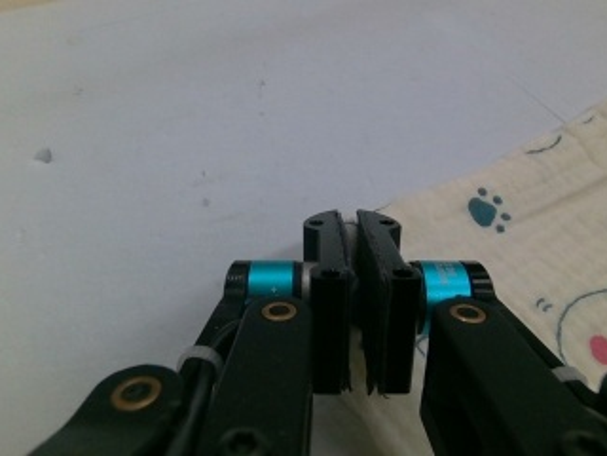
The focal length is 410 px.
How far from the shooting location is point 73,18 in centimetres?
18.8

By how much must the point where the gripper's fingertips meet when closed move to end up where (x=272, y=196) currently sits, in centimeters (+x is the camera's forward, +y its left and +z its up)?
(3.0, 2.2, 1.8)

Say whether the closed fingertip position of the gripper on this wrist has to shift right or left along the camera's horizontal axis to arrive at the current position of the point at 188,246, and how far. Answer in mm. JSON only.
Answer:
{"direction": "left", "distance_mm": 47}

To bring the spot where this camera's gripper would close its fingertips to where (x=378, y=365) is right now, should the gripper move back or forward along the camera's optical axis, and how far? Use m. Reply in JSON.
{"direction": "back", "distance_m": 0.032}

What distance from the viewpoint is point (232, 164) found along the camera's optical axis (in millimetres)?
150

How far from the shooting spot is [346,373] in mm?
82

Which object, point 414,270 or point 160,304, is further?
point 160,304

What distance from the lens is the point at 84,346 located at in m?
0.112

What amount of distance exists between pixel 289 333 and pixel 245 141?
104 mm

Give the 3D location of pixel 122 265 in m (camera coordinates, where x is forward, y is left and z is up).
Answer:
(0.126, 0.055, -0.011)

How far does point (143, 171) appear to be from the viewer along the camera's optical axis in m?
0.145

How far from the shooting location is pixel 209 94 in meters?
0.168

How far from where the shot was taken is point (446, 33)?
0.206 m

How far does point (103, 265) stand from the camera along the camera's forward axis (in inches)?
4.93

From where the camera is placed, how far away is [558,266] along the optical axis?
13.7cm

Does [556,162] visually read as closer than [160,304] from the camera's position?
No

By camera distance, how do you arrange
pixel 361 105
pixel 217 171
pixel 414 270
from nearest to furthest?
pixel 414 270, pixel 217 171, pixel 361 105

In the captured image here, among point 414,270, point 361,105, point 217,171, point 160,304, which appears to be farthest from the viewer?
point 361,105

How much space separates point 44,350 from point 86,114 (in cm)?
9.0

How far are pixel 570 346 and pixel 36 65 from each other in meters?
0.222

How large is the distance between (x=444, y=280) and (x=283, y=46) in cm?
14.7

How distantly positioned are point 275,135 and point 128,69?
7.2 centimetres

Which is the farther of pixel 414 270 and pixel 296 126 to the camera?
pixel 296 126

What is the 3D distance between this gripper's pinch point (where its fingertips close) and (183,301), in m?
0.049

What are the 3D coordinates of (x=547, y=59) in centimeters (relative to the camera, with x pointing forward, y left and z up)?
(20.1, -12.1, 8.3)

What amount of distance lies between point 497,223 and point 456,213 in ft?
0.050

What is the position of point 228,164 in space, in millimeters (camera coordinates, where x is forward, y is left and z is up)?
(150, 27, 23)
